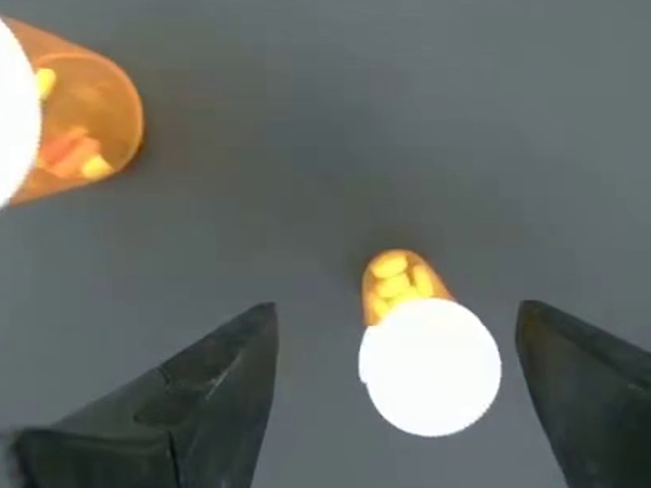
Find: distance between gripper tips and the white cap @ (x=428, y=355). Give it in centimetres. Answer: Distance is 1.7 centimetres.
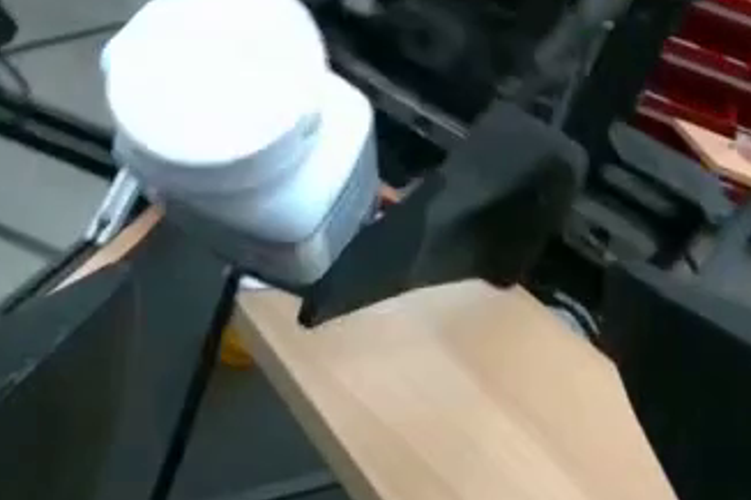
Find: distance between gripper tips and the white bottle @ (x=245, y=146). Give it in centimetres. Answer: Distance is 3.3 centimetres.
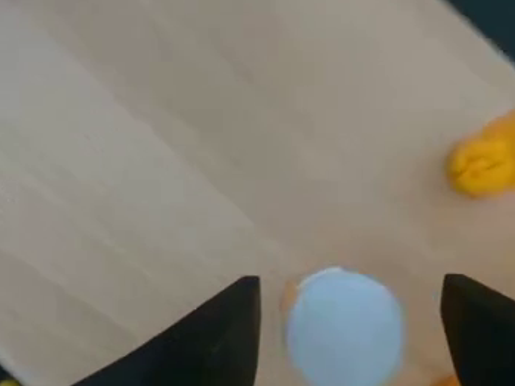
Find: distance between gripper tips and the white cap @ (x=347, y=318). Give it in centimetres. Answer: Distance is 0.8 centimetres.
